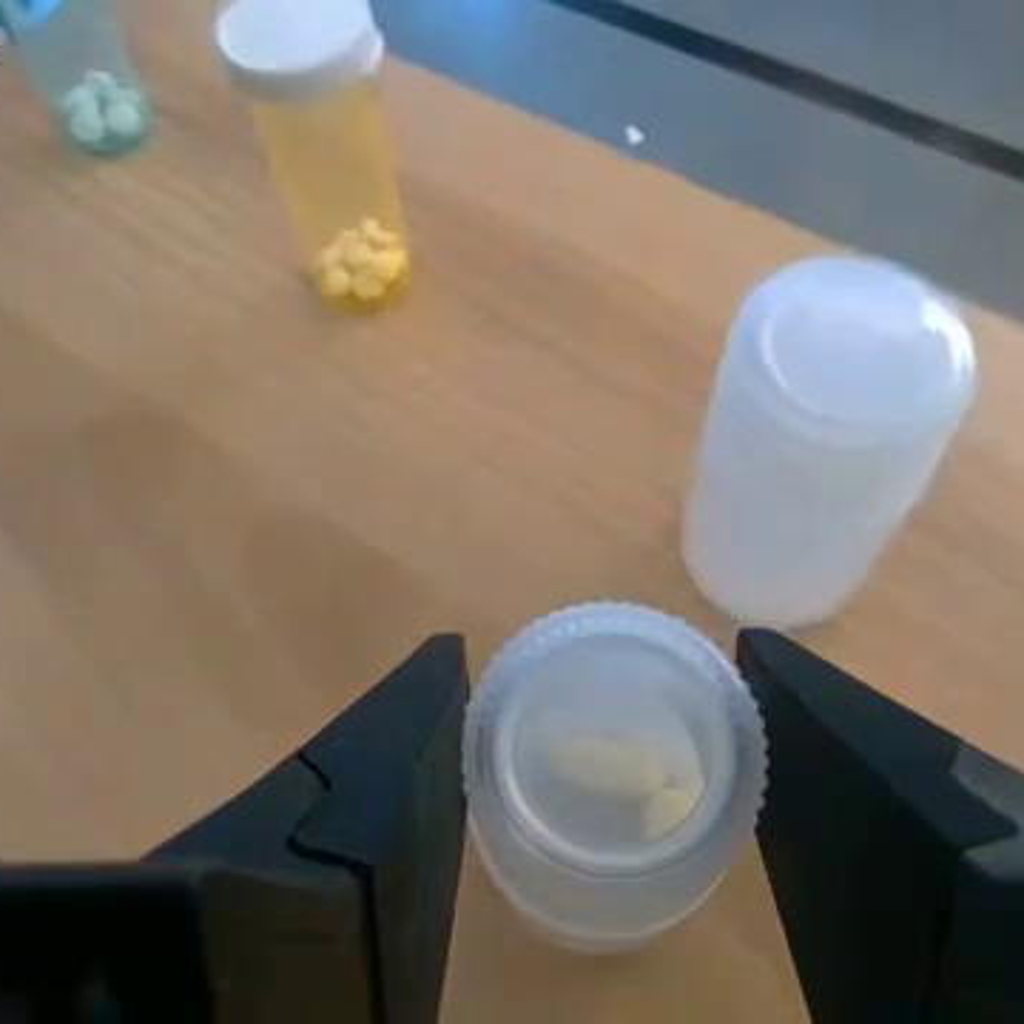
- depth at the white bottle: 0.12 meters
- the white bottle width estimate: 0.03 meters
